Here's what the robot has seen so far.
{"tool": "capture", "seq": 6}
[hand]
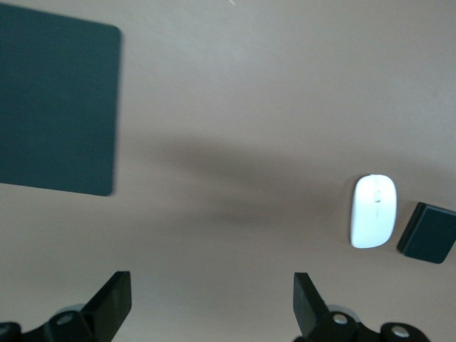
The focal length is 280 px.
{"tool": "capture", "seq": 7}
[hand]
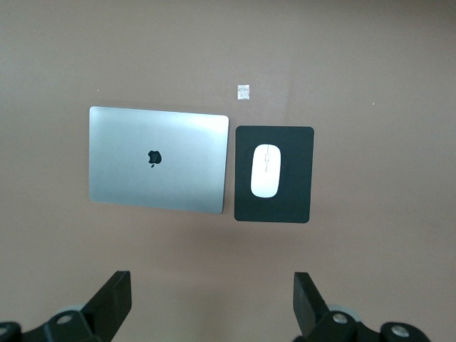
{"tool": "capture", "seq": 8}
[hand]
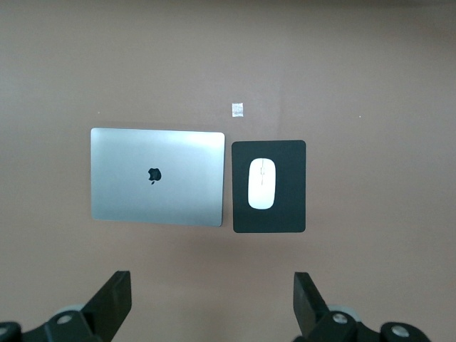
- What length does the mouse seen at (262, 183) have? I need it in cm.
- 11.4 cm.
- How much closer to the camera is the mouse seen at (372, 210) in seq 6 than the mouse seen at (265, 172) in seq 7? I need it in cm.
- 21.8 cm.
